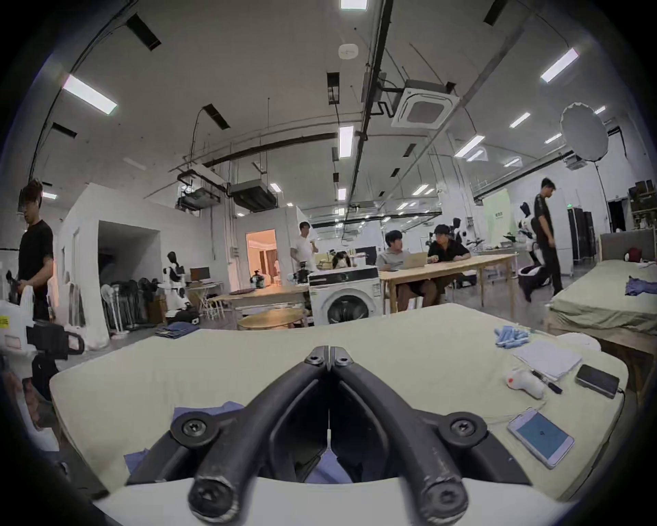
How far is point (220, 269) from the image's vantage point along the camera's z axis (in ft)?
18.855

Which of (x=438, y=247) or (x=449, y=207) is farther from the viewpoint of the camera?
(x=449, y=207)

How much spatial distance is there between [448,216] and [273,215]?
6.127 meters

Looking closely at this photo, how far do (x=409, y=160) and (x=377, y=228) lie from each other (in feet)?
11.849

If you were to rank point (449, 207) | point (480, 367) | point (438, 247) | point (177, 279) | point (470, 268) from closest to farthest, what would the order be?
point (480, 367) < point (470, 268) < point (438, 247) < point (177, 279) < point (449, 207)

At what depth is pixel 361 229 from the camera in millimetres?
8734

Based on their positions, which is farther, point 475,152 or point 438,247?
point 475,152

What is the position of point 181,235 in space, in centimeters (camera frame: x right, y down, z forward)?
(-426.6, -79.4, 458.2)

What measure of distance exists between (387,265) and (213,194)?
5618 mm

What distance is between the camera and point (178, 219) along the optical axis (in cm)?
446.2

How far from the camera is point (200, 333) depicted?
103.6cm

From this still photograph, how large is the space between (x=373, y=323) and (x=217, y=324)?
11.666 feet

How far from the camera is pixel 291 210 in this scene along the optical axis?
21.655 ft

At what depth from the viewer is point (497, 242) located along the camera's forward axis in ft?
12.072

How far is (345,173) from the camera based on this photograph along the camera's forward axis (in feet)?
28.399

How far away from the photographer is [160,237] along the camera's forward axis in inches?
149.26

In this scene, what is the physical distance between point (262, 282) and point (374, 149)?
6.641 m

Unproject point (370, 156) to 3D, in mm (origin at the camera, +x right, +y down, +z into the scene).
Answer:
(1779, -4551, 7390)

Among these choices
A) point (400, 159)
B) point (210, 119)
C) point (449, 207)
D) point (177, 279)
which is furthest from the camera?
point (400, 159)

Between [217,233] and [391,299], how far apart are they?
6.107 meters

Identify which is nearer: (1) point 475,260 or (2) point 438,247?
(1) point 475,260

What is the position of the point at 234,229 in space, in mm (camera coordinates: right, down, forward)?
(-3359, -1216, 6421)

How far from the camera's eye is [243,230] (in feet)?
21.334
